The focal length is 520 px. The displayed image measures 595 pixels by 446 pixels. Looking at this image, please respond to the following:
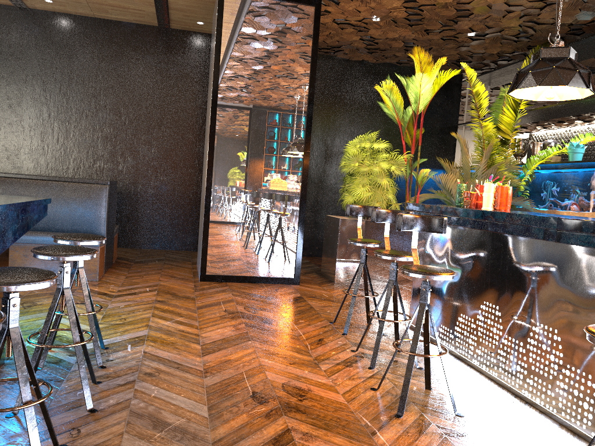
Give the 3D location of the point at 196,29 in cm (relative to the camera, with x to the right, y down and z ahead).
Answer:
(-167, -322, 856)

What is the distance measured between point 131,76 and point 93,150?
53.9 inches

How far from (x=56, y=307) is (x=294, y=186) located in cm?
402

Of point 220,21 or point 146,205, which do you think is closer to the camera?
point 220,21

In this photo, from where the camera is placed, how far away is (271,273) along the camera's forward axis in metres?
6.49

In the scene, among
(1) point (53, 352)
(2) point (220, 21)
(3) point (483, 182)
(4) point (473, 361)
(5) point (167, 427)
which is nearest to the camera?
(5) point (167, 427)

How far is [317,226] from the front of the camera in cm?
942

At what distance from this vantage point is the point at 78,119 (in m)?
8.40

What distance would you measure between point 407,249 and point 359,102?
3472 millimetres

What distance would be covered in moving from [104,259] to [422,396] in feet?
14.5

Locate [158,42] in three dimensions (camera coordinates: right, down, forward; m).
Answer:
(-2.31, -3.01, 8.57)

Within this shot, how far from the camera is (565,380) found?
9.52 feet

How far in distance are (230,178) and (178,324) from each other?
7.89ft

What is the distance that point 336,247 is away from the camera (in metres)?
6.94

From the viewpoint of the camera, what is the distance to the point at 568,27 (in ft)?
22.6

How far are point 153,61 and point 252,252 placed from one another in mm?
4171

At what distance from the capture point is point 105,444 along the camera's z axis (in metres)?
2.32

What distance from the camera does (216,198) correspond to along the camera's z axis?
247 inches

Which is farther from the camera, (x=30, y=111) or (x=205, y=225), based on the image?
(x=30, y=111)

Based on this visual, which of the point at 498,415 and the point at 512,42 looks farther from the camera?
the point at 512,42

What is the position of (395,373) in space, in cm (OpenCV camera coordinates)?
(67, 104, 355)

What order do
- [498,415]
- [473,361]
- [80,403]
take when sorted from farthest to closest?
[473,361]
[498,415]
[80,403]

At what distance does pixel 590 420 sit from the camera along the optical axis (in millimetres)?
2709
